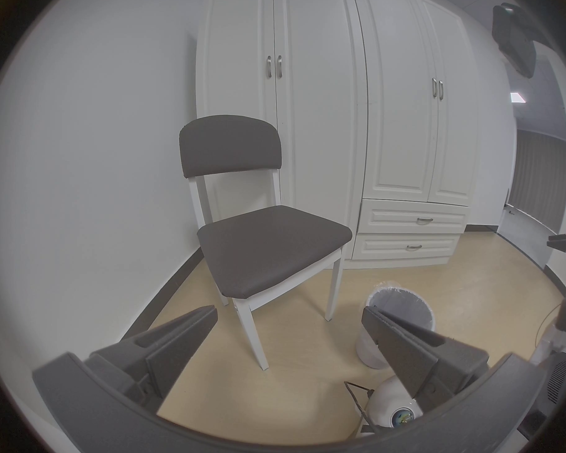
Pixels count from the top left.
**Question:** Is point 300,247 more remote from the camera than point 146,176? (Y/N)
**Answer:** N

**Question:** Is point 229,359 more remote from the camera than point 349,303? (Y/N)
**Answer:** N

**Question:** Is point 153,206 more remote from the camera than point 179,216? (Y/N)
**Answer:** N

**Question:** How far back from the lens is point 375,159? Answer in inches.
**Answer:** About 25.5 in.

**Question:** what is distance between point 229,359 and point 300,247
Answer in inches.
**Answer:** 20.6 in or so.

